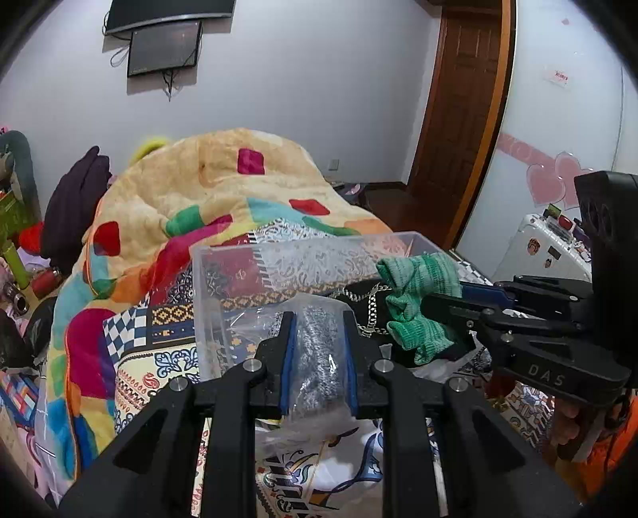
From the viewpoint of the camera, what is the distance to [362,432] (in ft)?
0.490

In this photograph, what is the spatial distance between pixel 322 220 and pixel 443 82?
79.09 inches

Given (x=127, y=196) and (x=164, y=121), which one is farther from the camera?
(x=164, y=121)

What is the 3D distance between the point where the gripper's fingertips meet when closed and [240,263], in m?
0.119

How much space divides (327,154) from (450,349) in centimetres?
181.8

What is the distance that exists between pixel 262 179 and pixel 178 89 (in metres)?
1.013

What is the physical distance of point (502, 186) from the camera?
0.966m

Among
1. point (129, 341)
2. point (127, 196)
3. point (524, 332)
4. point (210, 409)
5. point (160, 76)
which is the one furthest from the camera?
point (160, 76)

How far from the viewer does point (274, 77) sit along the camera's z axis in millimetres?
1190

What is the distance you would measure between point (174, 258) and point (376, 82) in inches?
74.83

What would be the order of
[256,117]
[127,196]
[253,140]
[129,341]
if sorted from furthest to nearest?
1. [256,117]
2. [253,140]
3. [127,196]
4. [129,341]

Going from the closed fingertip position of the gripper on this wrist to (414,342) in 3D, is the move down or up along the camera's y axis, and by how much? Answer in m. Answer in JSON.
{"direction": "down", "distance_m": 0.019}

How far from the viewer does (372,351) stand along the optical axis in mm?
91

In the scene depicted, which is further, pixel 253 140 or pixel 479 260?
pixel 479 260

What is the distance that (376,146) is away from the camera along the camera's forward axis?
1.914m

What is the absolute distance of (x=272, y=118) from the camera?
4.499 ft

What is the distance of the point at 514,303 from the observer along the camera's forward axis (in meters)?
0.130

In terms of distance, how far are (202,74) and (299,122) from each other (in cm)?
73.7

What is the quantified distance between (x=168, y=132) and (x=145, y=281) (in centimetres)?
119.3

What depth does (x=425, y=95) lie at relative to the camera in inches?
67.60

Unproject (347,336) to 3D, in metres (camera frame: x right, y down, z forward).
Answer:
(0.012, 0.034, 0.101)

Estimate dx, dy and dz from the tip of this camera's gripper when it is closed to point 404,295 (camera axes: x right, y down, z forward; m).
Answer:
(0.054, -0.011, 0.019)

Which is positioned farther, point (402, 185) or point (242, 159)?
point (402, 185)

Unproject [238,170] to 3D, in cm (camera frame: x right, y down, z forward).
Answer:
(-23.2, -24.8, 64.1)

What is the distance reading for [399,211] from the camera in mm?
1963

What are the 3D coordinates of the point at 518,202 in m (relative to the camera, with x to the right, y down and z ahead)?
(0.992, -0.274, 0.905)

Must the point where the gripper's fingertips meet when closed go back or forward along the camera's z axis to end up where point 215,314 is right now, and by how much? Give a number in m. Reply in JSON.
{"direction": "forward", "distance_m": 0.081}
